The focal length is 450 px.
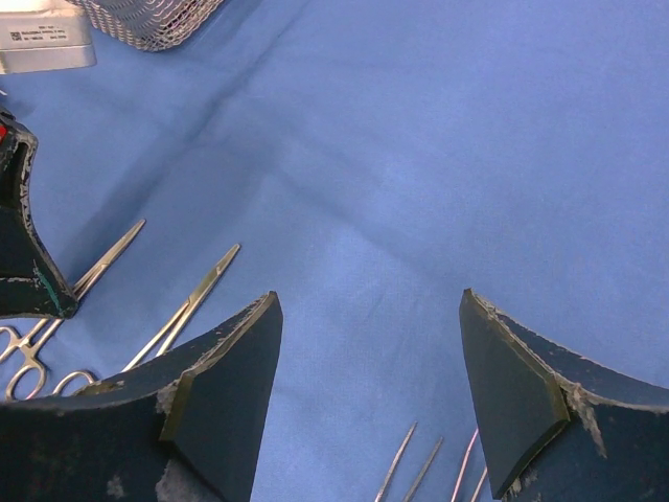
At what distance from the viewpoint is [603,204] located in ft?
0.792

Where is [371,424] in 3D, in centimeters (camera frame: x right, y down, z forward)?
(2.0, 9.0, 23.3)

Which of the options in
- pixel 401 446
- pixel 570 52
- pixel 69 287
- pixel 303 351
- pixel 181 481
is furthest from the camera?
pixel 69 287

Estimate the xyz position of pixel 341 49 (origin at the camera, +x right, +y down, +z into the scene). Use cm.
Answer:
(0.5, -14.1, 31.7)

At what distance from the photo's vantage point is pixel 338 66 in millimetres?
312

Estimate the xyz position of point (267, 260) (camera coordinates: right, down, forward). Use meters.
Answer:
(-0.040, 0.006, 0.276)

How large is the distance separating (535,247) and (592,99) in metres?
0.104

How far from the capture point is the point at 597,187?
9.65 inches

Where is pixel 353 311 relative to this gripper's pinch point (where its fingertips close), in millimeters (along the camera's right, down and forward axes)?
(0, 17, 105)

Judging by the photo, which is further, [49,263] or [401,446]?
[49,263]

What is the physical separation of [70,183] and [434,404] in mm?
283

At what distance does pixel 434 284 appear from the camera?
0.249 m

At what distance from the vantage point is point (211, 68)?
0.335m

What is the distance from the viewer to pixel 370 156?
28.4 centimetres

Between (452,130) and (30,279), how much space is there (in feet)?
0.842

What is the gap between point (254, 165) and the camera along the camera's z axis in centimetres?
30.0

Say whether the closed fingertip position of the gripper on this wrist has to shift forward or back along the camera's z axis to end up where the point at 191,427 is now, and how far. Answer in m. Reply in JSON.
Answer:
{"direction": "back", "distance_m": 0.070}

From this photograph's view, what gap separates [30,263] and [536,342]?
26.1cm

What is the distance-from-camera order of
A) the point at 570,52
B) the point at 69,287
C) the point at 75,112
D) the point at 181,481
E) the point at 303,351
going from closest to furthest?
the point at 181,481, the point at 303,351, the point at 570,52, the point at 69,287, the point at 75,112

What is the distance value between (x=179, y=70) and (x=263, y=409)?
29.3 cm

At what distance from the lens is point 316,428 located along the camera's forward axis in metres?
0.239

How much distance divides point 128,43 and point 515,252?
321mm

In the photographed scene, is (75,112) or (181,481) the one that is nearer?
(181,481)

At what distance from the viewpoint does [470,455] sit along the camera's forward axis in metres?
0.217

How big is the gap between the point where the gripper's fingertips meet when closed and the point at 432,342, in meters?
0.104

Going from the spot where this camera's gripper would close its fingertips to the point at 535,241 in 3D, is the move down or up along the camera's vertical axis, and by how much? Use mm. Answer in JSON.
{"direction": "up", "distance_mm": 23}

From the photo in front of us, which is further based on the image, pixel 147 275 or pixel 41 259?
pixel 147 275
